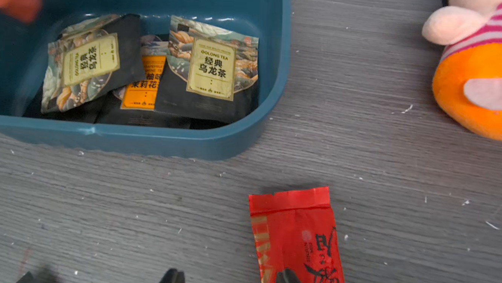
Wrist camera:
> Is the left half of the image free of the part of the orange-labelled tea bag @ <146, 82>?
no
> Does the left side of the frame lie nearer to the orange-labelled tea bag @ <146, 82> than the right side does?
yes
